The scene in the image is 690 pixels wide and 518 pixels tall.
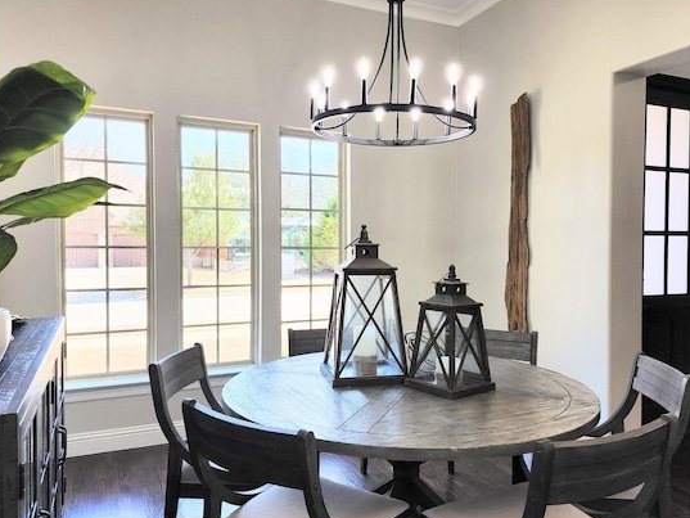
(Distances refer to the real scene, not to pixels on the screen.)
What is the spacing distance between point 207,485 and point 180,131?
105 inches

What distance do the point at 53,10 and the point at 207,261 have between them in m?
1.73

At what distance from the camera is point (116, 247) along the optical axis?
11.8ft

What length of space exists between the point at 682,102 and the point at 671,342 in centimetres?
160

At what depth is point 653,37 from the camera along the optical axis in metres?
2.81

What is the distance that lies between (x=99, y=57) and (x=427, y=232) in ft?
8.33

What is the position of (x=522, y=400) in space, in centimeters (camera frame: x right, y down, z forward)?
(60, 48, 187)

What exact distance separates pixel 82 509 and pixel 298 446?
2.03 metres

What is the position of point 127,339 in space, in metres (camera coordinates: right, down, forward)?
(-1.40, 0.52, 3.64)

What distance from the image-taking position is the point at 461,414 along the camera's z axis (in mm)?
1731

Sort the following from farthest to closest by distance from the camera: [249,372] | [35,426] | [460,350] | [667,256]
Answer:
[667,256] > [249,372] > [460,350] > [35,426]

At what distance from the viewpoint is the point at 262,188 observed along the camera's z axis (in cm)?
383

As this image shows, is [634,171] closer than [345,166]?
Yes

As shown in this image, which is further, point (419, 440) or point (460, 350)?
point (460, 350)

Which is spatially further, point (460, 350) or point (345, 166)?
point (345, 166)

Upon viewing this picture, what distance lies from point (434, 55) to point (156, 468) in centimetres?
350

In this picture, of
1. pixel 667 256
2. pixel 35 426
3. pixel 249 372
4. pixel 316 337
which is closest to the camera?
pixel 35 426

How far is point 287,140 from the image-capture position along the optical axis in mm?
3987

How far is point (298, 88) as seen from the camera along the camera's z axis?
3890 mm

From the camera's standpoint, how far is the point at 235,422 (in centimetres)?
141

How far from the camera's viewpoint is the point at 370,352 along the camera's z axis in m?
2.08

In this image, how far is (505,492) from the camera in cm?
175

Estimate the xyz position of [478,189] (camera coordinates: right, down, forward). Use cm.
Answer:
(102, -53, 421)
